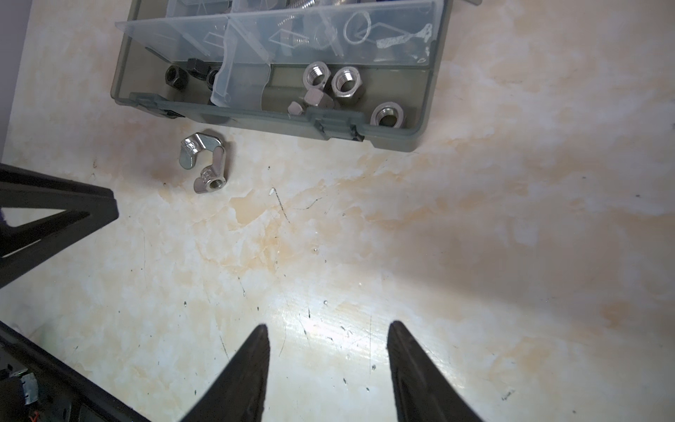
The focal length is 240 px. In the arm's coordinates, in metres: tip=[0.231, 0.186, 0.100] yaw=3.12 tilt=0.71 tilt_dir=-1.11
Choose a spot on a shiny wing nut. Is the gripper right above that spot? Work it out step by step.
Shiny wing nut: pixel (317, 98)
Going straight down, the gripper lands at: (376, 296)
Error right in the picture: about -0.035 m
Error up in the picture: about 0.138 m
Picture right, in the arm's axes = (cos(yaw), sin(yaw)) = (cos(3.12), sin(3.12)) = (-1.000, 0.022)
Picture up, in the arm's axes = (-sin(yaw), cos(yaw)) = (-0.022, -1.000)
Move = error right * picture right + error up * picture up = -0.035 * (-1.000, 0.022) + 0.138 * (-0.022, -1.000) = (0.032, -0.139) m
New position = tip + move = (0.231, 0.186) + (0.032, -0.139) = (0.263, 0.047) m
Length of the move = sqrt(0.032^2 + (-0.139)^2) = 0.143 m
Lined up (within 0.02 m)? 0.143 >= 0.02, so no
